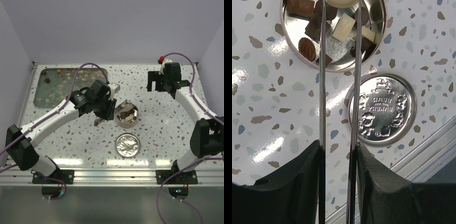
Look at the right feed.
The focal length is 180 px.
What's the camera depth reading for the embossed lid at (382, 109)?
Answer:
Approximately 0.339 meters.
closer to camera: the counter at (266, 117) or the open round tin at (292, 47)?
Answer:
I'd say the open round tin.
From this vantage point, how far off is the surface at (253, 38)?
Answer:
The camera is 0.263 meters from the surface at (253, 38).
